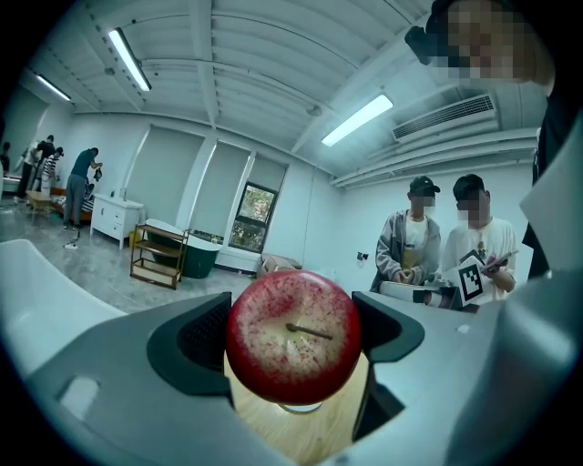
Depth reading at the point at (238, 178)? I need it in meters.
Roughly 2.70 m.
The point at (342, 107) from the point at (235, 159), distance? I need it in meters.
Roughly 2.26 m.
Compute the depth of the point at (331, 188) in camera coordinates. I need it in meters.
Roughly 3.32 m.
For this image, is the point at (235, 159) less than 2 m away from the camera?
No.
